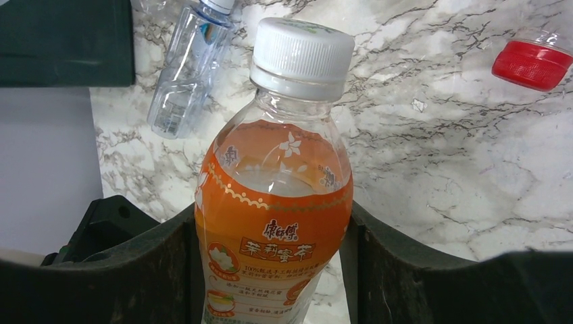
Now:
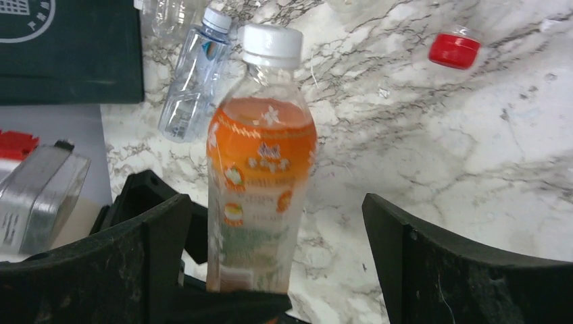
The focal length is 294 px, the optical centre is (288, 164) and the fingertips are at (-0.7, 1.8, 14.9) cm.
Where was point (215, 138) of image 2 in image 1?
[201, 194]
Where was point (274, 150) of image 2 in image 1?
[290, 230]
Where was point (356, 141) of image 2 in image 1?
[378, 159]
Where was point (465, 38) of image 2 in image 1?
[552, 49]
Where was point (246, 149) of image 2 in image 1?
[244, 224]
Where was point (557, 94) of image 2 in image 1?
out of view
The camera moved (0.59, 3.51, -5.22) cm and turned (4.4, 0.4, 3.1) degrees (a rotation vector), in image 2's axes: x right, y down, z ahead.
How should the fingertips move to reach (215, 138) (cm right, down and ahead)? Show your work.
Same point in image 1: (201, 194)
Lens distortion: small
Corrected for the turn = (201, 194) rotated by (-4.4, -0.4, -3.1) degrees = (200, 222)
Disparity in y = 222 − 138 = 84 px
Pixels from centre = 222 − 164 = 58 px
Depth = (focal length × move down − pixels from centre × move ahead) ÷ disparity = (294 × 3.51 − 58 × (-5.22)) ÷ 84 = (1031.94 − (-302.76)) ÷ 84 = 1334.7 ÷ 84 = 15.9 cm
Right of the camera = (x − centre x) × depth ÷ focal length = (215 − 288) × 15.9 ÷ 294 = -3.9 cm
Down from the camera = (y − centre y) × depth ÷ focal length = (138 − 164) × 15.9 ÷ 294 = -1.4 cm
From the fingertips = (right, down, depth) − fingertips = (-3.9, -1.4, 15.9) − (-0.7, 1.8, 14.9) = (-3.2, -3.2, 1.0) cm
Between the fingers? no
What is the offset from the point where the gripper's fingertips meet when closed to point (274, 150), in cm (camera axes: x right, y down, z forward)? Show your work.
Same point in image 1: (290, 230)
Lens distortion: small
Corrected for the turn = (290, 230) rotated by (-4.4, -0.4, -3.1) degrees = (292, 254)
Disparity in y = 254 − 150 = 104 px
Pixels from centre = 254 − 164 = 90 px
Depth = (focal length × move down − pixels from centre × move ahead) ÷ disparity = (294 × 3.51 − 90 × (-5.22)) ÷ 104 = (1031.94 − (-469.8)) ÷ 104 = 1501.74 ÷ 104 = 14.4 cm
Right of the camera = (x − centre x) × depth ÷ focal length = (274 − 288) × 14.4 ÷ 294 = -0.7 cm
Down from the camera = (y − centre y) × depth ÷ focal length = (150 − 164) × 14.4 ÷ 294 = -0.7 cm
From the fingertips = (right, down, depth) − fingertips = (-0.7, -0.7, 14.4) − (-0.7, 1.8, 14.9) = (0.0, -2.5, -0.5) cm
Between the fingers? no
